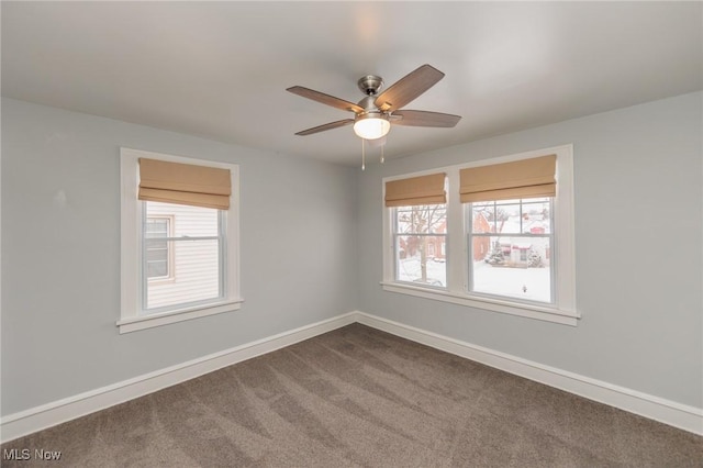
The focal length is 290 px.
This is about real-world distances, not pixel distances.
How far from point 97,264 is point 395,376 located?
290cm

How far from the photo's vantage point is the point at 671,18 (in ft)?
4.45

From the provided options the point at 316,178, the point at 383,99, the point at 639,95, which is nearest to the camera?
the point at 383,99

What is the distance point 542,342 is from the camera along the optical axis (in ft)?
9.18

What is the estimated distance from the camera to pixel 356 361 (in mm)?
3217

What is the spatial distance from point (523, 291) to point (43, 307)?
424 centimetres

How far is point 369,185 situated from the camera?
14.5 ft

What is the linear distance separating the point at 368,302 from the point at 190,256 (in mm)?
2549

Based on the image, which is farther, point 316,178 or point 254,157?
point 316,178

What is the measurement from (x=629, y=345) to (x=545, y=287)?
72 cm

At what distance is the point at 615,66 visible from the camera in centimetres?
176

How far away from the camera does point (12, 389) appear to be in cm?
210

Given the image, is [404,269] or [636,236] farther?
[404,269]

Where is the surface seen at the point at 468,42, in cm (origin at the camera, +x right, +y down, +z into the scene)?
(62, -102, 153)

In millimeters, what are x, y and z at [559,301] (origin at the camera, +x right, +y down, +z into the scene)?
(1960, 636, 2711)

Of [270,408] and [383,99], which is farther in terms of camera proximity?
[270,408]

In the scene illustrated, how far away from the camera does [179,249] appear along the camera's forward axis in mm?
2980

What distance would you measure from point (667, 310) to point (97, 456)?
167 inches

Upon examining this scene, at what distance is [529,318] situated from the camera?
2.88 metres

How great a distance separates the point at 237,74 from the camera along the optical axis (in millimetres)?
1817

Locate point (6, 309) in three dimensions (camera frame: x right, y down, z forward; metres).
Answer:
(-2.51, 0.55, 2.09)

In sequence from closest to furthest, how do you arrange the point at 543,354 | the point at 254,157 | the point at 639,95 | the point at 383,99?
the point at 383,99, the point at 639,95, the point at 543,354, the point at 254,157

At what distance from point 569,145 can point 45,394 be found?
4823 mm
